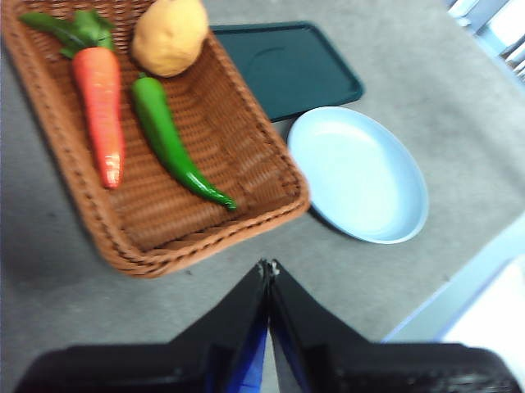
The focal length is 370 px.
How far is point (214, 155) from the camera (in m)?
0.397
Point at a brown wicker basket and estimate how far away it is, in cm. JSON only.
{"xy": [165, 214], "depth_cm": 34.1}
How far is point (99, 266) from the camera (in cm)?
30.8
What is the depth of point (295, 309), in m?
0.092
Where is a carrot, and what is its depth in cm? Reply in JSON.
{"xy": [98, 106], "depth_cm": 33.1}
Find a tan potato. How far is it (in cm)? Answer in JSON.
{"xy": [170, 34], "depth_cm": 36.8}
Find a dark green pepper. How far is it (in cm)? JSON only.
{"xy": [168, 139], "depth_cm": 34.8}
